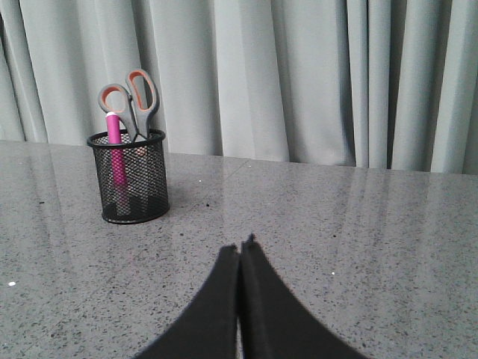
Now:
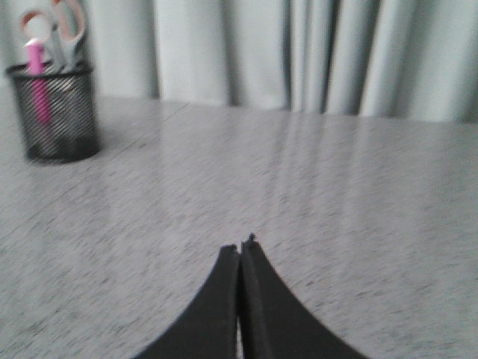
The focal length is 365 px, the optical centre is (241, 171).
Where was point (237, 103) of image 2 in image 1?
[297, 160]
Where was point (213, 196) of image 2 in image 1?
[281, 262]
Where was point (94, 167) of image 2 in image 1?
[164, 228]
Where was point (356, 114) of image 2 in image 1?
[425, 171]
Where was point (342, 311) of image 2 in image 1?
out of view
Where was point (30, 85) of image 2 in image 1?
[110, 153]
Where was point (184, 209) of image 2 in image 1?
hidden
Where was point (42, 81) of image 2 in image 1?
[119, 150]
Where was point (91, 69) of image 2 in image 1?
[162, 137]
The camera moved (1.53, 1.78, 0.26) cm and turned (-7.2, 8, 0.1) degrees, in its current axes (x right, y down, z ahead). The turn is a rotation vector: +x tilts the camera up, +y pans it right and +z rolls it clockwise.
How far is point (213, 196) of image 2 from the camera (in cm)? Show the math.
Same point in image 1: (281, 262)
Lens distortion: small
Corrected for the turn = (281, 262) rotated by (7.2, -8, -0.1) degrees = (230, 214)
Disparity in y = 214 - 196 = 18 px
Pixels from centre = 214 - 171 = 43 px
Depth = (focal length · move down - pixels from centre · move ahead) / disparity = (365 · 1.78 - 43 · 0.26) / 18 = (649.7 - 11.18) / 18 = 638.52 / 18 = 35.5 cm
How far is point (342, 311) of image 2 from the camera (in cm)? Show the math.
Same point in image 1: out of view, so can't triangulate
Depth by eye ≈ 22.7 cm
